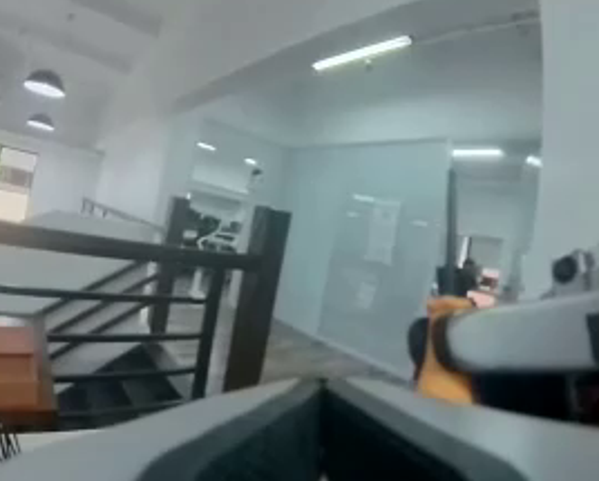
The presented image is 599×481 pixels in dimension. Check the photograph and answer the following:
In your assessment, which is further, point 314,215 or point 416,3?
point 314,215

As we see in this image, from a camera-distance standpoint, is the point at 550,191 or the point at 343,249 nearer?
the point at 550,191

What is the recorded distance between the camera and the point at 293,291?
467.8cm

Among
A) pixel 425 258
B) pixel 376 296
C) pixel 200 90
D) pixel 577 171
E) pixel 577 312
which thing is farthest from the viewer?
pixel 376 296

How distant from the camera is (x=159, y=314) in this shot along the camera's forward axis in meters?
2.983

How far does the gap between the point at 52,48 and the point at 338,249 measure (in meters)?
5.940

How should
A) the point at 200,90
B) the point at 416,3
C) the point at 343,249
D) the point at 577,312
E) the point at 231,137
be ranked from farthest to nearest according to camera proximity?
the point at 231,137 > the point at 343,249 > the point at 200,90 > the point at 416,3 > the point at 577,312

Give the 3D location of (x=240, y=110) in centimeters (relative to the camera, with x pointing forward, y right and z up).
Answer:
(452.4, -84.6, 183.0)

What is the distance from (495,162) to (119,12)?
5.283 metres

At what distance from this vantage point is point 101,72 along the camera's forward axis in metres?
5.480

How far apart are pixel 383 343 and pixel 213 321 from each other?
2.406 meters

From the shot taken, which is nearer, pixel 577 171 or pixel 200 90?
pixel 577 171

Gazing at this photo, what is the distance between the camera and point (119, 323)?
279.6 cm

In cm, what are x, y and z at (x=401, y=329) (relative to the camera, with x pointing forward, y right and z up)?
(341.0, 105.7, -94.7)

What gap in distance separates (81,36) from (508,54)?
6.267 m

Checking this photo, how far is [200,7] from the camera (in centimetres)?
309.7

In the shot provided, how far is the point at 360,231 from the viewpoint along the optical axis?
3928mm

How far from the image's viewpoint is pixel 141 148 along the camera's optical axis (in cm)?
460.5

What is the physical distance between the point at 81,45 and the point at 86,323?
197.71 inches

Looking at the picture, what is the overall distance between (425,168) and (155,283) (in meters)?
2.946

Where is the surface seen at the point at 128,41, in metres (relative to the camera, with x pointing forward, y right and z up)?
(4.658, -2.832, 3.214)

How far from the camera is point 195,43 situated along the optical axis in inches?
116.81

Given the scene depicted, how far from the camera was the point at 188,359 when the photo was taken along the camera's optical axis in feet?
9.638
